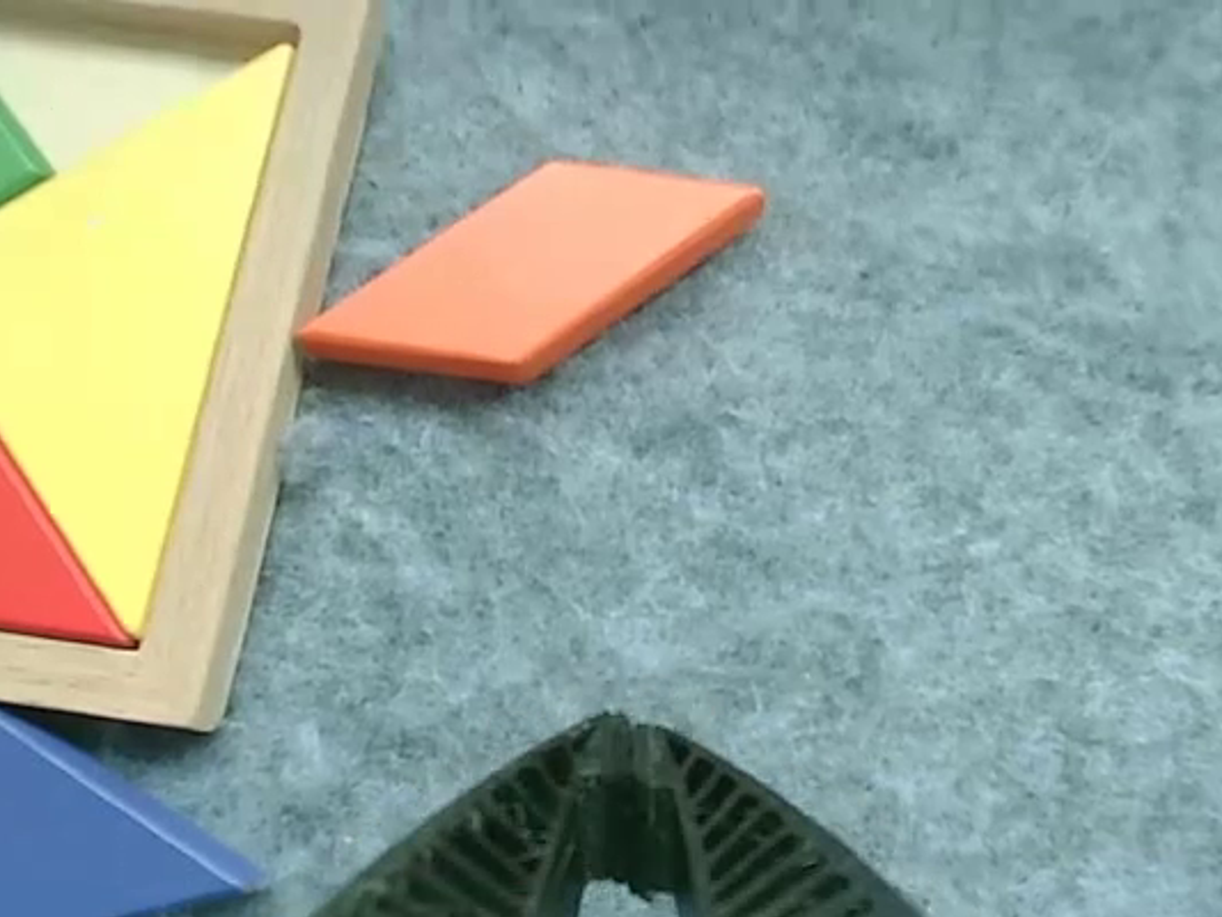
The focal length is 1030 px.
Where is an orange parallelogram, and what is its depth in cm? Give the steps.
Pixel: (530, 267)
Edges: (486, 202), (583, 344)
Apparent span = √((583 - 486)² + (344 - 202)²) = 172 px
Real span ≈ 2.7 cm
Depth = focal length · real span / apparent span = 1030 · 2.7 / 172 = 16.2 cm
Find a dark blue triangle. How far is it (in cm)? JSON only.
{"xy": [44, 837], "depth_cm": 13.9}
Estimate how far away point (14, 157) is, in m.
0.158
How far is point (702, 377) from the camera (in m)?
0.165
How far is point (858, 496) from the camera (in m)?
0.162
